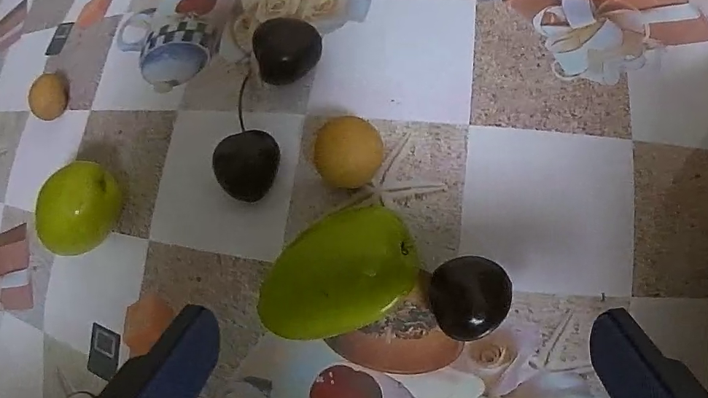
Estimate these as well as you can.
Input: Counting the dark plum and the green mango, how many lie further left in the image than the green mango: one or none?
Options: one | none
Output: none
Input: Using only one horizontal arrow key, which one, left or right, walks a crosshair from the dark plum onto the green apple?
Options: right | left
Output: left
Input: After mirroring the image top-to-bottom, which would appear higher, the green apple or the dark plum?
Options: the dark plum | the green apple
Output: the dark plum
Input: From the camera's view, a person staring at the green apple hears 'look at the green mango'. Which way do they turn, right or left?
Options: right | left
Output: right
